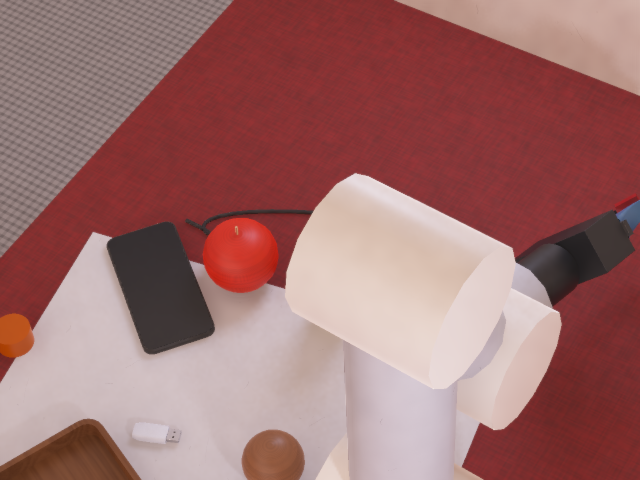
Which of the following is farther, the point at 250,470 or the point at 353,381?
the point at 250,470

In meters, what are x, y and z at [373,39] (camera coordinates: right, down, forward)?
(0.059, -0.222, 1.884)

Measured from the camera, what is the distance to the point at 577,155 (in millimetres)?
1762

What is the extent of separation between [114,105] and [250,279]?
117.9 centimetres

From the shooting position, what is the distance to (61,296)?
5.539 feet

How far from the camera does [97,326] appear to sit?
1.66 metres

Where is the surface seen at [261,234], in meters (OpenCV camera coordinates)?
(-0.056, -0.005, 1.643)

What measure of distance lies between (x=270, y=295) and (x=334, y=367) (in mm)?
108

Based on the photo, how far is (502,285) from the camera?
117.9 cm

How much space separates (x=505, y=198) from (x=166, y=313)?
1.197ft

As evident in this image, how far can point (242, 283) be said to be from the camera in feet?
5.38

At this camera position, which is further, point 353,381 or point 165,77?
point 165,77

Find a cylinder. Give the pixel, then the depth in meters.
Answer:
[15,335], 1.635 meters

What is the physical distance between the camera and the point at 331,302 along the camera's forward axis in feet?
3.78

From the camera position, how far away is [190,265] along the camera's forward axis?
1.69m

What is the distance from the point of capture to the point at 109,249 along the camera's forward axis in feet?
5.62

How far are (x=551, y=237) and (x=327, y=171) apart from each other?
0.30 meters

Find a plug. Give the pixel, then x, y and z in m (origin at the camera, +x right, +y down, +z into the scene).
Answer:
(155, 433), at (-0.152, 0.179, 1.573)

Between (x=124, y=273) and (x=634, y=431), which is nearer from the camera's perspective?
(x=634, y=431)
